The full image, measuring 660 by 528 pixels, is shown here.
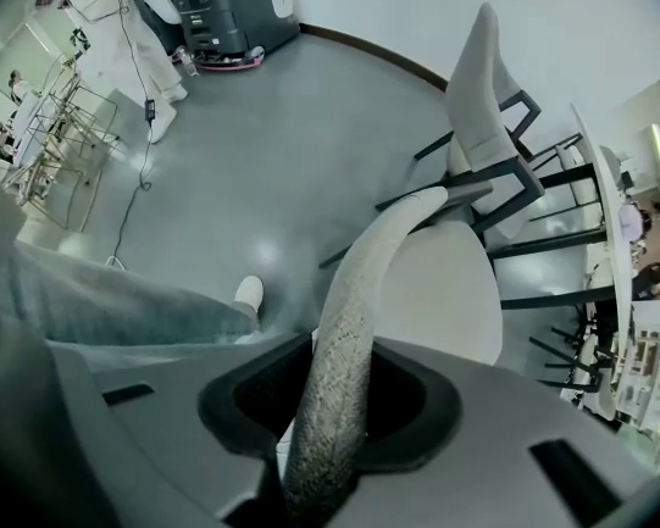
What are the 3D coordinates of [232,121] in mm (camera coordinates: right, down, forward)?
(-522, -738, 735)

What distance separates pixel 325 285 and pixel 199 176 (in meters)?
0.791

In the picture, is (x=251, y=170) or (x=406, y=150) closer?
(x=251, y=170)

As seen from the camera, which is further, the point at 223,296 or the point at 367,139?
the point at 367,139

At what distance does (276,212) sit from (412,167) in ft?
2.485

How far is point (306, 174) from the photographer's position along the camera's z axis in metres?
0.783

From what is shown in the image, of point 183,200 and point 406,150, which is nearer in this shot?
point 183,200

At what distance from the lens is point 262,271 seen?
0.748 meters

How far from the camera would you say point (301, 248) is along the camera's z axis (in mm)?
773

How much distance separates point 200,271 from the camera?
2.329 ft

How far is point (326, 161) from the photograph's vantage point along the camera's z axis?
79.8cm

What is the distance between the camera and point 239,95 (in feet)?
2.423

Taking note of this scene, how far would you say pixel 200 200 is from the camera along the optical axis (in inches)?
28.10

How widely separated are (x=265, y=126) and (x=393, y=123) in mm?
725

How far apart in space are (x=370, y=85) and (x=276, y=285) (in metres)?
1.328

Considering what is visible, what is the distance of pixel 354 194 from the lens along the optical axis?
2.662 feet

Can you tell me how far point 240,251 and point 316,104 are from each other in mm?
887

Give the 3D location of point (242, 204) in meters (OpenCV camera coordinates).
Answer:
(-0.391, -0.259, 0.741)

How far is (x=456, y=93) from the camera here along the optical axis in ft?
0.928

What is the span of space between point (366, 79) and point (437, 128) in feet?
1.888

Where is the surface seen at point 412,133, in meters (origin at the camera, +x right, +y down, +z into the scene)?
(0.496, -0.770, 0.877)
